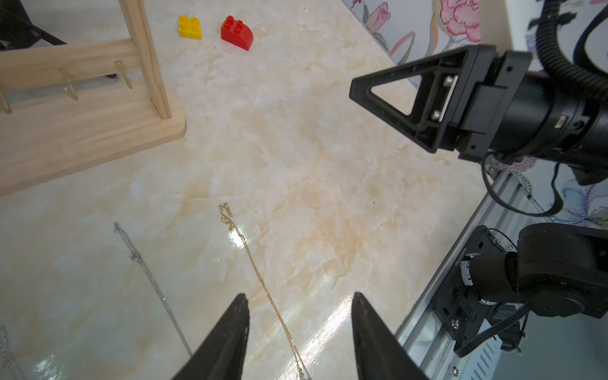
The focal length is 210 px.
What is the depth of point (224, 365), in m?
0.07
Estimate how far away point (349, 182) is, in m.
0.34
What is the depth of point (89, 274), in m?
0.20
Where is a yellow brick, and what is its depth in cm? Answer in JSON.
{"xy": [188, 24], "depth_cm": 33.8}
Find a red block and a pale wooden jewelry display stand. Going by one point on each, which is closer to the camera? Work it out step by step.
Red block: at (237, 33), depth ≈ 35.4 cm
Pale wooden jewelry display stand: at (60, 135), depth ≈ 22.3 cm
Comparison: 22.3 < 35.4
Closer: pale wooden jewelry display stand
